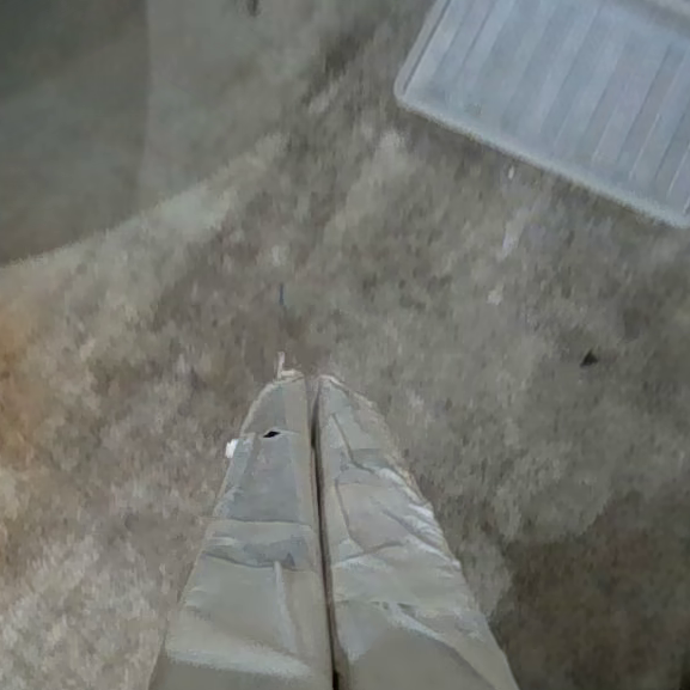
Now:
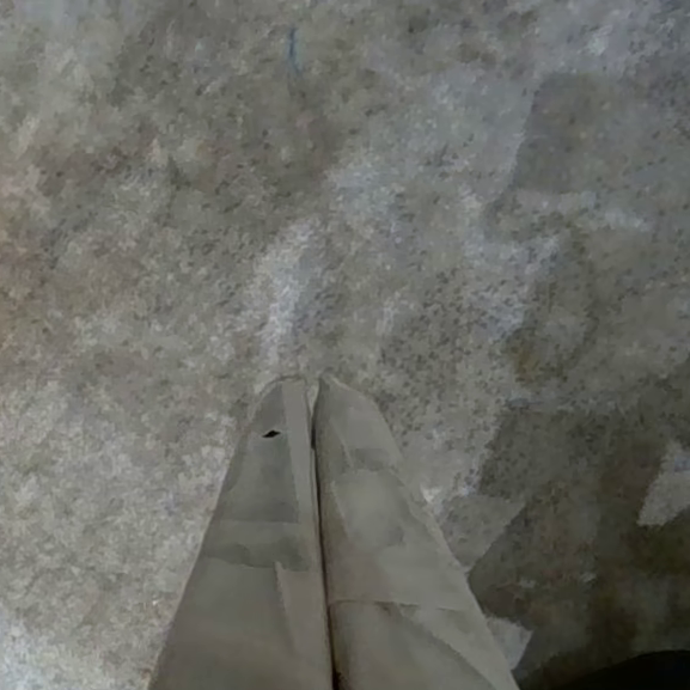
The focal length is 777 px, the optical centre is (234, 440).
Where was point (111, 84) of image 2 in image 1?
[151, 318]
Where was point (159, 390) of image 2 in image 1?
[175, 544]
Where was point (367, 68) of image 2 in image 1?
[335, 310]
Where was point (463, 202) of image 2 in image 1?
[410, 401]
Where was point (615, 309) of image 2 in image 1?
[533, 481]
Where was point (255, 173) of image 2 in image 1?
[254, 379]
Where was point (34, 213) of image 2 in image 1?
[86, 406]
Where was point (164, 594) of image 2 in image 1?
out of view
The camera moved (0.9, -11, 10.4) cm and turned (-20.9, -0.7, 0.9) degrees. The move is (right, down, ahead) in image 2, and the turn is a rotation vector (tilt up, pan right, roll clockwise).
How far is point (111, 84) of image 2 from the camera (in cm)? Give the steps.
Match in image 1: (151, 318)
Lens distortion: small
Corrected for the turn = (151, 318) rotated by (20.9, 0.7, -0.9) degrees = (145, -3)
Parallax in y = -3 − 84 = -87 px
Pixels from centre = -3 − 440 = -443 px
Depth = (focal length × move down − pixels from centre × move ahead) ÷ parallax = (777 × (-11) − (-443) × 10.4) ÷ (-87) = (-8547 − (-4607.2)) ÷ (-87) = -3939.8 ÷ (-87) = 45.3 cm
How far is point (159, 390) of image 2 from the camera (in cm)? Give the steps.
Match in image 1: (175, 544)
Lens distortion: small
Corrected for the turn = (175, 544) rotated by (20.9, 0.7, -0.9) degrees = (183, 258)
Parallax in y = 258 − 390 = -132 px
Pixels from centre = 258 − 440 = -182 px
Depth = (focal length × move down − pixels from centre × move ahead) ÷ parallax = (777 × (-11) − (-182) × 10.4) ÷ (-132) = (-8547 − (-1892.8)) ÷ (-132) = -6654.2 ÷ (-132) = 50.4 cm
